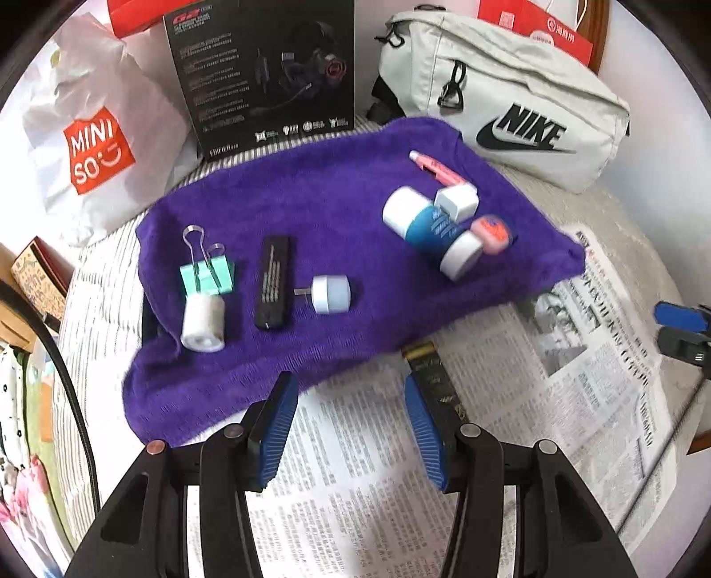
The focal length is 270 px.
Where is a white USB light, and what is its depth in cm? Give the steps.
Position in the image: (330, 294)
Edge pixels: (322, 275), (322, 314)
Apparent size = 314 - 275 = 39 px
True size ≈ 2.4 cm
Depth = focal length * true size / apparent size = 270 * 2.4 / 39 = 16.6 cm
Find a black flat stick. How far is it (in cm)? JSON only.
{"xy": [273, 282], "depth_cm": 18.3}
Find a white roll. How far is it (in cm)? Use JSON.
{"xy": [203, 322], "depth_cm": 15.4}
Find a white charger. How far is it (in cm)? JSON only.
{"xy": [457, 201], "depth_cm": 20.3}
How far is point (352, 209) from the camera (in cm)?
23.2
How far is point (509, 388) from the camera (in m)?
0.16
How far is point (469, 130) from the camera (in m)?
0.25
